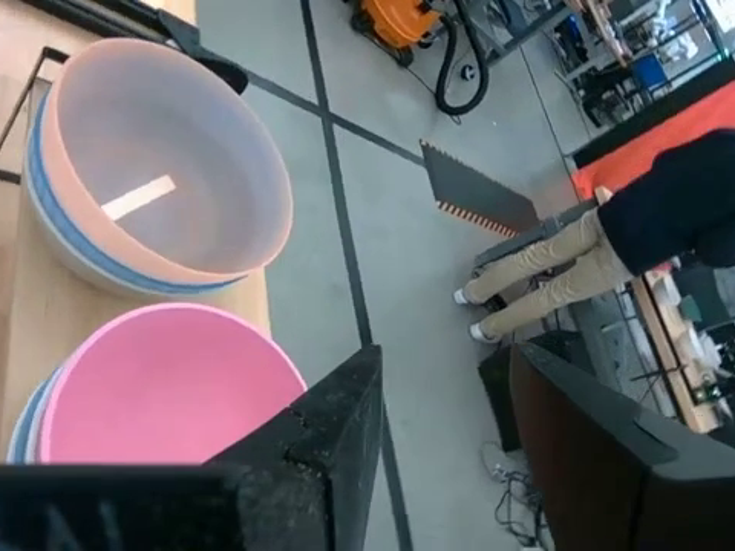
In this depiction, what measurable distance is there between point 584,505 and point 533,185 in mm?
4395

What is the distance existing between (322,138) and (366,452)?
239.7cm

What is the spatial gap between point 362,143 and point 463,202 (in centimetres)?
86.4

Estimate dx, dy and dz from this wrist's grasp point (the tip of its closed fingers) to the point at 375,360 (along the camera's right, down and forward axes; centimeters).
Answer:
(-1.6, -0.3, -1.5)

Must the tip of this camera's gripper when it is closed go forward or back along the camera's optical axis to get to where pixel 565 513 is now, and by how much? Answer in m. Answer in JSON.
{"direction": "back", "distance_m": 0.031}

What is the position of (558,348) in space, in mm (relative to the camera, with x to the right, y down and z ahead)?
(892, 340, 2249)

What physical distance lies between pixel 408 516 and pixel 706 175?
1601 millimetres

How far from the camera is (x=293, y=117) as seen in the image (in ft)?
7.490

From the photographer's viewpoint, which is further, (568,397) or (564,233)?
(564,233)

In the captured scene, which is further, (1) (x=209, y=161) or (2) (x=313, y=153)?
(2) (x=313, y=153)

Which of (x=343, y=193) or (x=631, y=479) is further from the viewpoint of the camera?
(x=343, y=193)

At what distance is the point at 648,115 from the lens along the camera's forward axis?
4.694m

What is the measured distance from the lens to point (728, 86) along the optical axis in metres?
4.173

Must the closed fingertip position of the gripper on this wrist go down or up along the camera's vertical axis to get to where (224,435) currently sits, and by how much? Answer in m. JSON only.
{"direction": "down", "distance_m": 0.093}

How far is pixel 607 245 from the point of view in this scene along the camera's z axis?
6.269ft

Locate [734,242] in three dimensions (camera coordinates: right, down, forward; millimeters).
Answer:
(1227, -110, 1563)

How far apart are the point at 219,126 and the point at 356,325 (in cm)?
164.1

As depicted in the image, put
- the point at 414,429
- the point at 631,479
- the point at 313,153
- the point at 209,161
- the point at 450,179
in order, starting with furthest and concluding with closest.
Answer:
1. the point at 450,179
2. the point at 313,153
3. the point at 414,429
4. the point at 209,161
5. the point at 631,479

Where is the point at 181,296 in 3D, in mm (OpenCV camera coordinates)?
(-133, 15, 362)

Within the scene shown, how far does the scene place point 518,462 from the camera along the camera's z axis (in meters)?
2.398

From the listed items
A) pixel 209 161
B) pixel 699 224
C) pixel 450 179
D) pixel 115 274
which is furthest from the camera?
pixel 450 179

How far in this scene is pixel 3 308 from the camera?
45.9cm

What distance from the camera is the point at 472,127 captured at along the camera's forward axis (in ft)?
12.170

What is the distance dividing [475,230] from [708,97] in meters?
3.016

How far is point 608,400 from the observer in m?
0.074

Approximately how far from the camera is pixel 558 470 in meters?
0.079

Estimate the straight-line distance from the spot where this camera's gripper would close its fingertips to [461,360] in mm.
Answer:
2397
